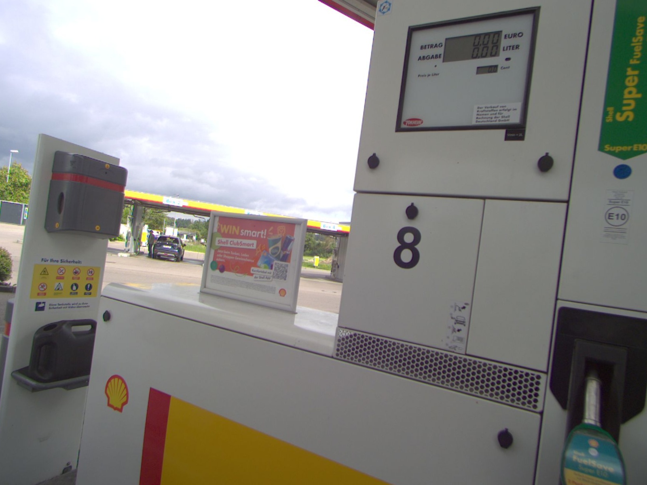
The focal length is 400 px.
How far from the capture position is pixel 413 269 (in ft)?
84.0

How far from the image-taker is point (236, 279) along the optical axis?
756 inches

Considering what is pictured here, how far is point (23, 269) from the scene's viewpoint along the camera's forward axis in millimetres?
12376

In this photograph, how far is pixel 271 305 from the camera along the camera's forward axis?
1273 centimetres

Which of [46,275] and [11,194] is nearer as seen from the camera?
[46,275]

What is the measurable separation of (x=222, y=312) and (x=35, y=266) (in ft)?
29.5

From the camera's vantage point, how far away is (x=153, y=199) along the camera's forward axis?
2298 centimetres

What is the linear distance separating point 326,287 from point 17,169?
46.2m

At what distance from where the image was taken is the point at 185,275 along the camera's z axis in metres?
17.2

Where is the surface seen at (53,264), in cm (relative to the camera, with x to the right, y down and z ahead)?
(-1030, 81, 1471)

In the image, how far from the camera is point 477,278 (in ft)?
90.8

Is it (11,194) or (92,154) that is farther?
(11,194)

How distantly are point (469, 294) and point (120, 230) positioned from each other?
2851cm

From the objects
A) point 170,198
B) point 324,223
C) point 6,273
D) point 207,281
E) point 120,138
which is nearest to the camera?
point 120,138

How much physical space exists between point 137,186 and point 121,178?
3.3 inches

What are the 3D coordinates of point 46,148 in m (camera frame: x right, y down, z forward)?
(-1.36, -0.45, 1.91)

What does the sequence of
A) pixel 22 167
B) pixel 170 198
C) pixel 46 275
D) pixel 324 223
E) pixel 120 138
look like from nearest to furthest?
pixel 120 138
pixel 46 275
pixel 170 198
pixel 324 223
pixel 22 167

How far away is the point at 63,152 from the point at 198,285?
44.7 feet

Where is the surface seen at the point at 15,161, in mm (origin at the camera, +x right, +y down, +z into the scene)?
(-37523, -9505, 47078)

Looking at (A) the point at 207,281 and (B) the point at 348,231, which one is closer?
(A) the point at 207,281

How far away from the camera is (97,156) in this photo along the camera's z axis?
2.10 m

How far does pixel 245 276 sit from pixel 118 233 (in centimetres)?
2034

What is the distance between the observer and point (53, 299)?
7622 mm
